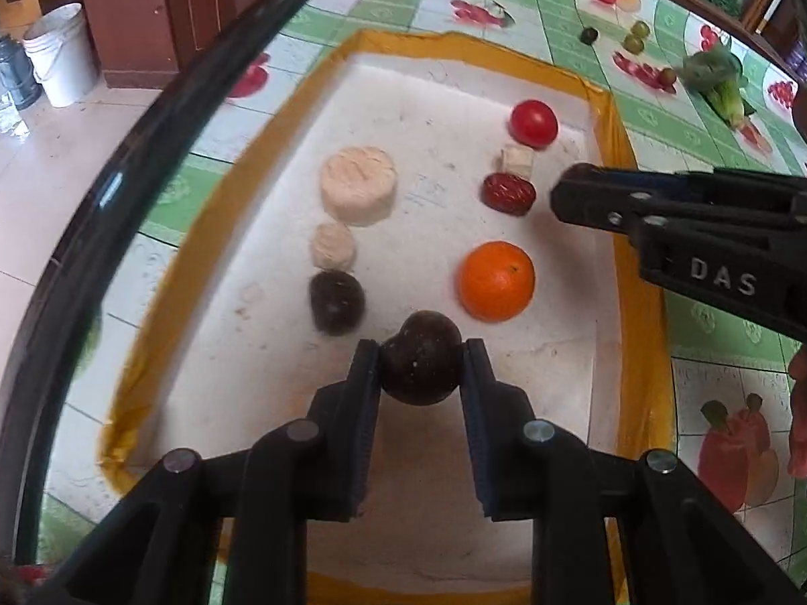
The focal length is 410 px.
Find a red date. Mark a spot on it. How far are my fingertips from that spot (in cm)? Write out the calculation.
Where the fingertips would meet: at (417, 352), depth ≈ 13.1 cm
Red date: at (504, 193), depth ≈ 21.5 cm
Ahead = object depth − fingertip depth = 21.5 − 13.1 = 8.4 cm
Right of the fingertips ≈ 4.6 cm
Down from the fingertips ≈ -6.2 cm
Total distance = √(ahead² + right² + down²) = √(8.4² + 4.6² + (-6.2)²) = 11.4 cm
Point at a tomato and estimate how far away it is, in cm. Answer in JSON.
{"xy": [533, 123], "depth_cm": 24.4}
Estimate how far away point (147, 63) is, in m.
1.18
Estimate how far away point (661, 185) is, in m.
0.15
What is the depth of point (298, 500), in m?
0.06
